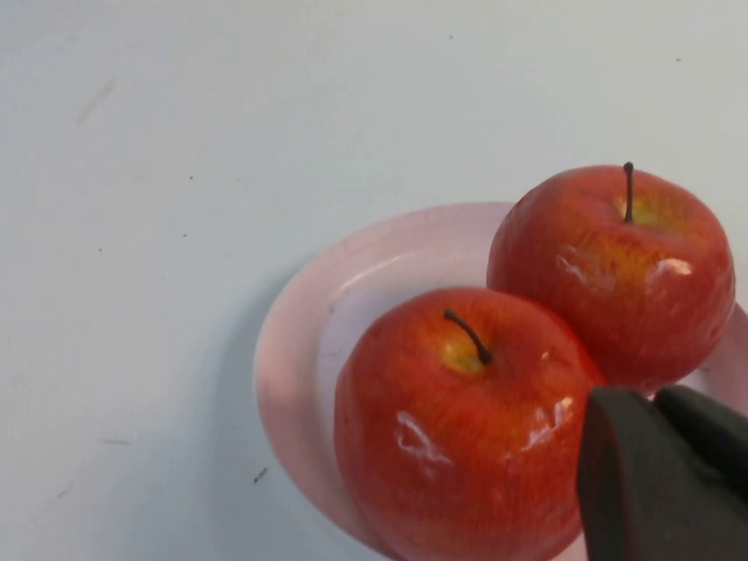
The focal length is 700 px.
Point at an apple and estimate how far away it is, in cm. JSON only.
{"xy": [611, 246], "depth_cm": 21.1}
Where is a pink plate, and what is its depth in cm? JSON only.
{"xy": [411, 254], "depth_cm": 32.1}
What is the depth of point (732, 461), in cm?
8.6
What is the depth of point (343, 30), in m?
0.524
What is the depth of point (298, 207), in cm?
36.5
